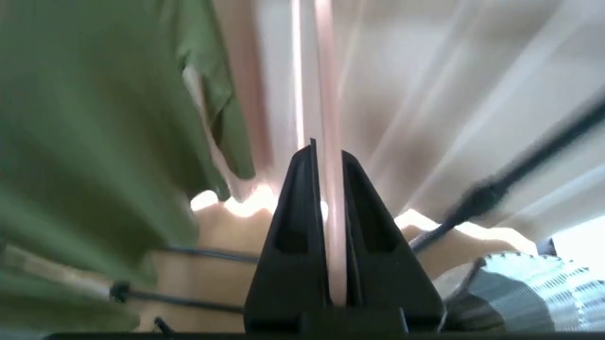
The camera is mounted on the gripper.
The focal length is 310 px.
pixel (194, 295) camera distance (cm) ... 92.2
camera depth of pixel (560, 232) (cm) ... 92.5
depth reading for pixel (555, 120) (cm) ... 66.2
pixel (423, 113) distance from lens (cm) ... 67.7
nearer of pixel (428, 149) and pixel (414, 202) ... pixel (428, 149)
